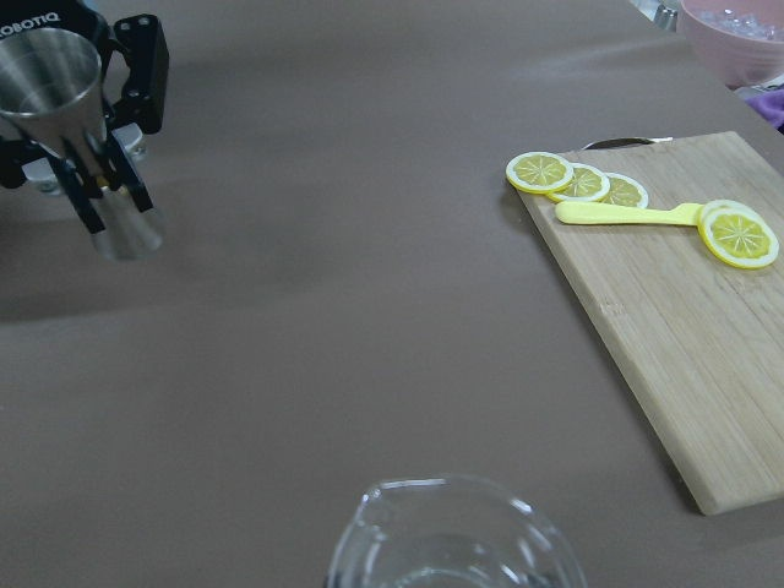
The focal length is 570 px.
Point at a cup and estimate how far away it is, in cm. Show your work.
Location: (447, 532)
Edge pixels: (344, 531), (559, 531)
Apparent span = 559 − 344 = 215 px
True span ≈ 12.0 cm
Distance = focal length × true span / apparent span = 570 × 12.0 / 215 = 31.8 cm
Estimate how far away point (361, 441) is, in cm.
35.1
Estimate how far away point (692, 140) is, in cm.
54.7
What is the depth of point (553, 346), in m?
0.403
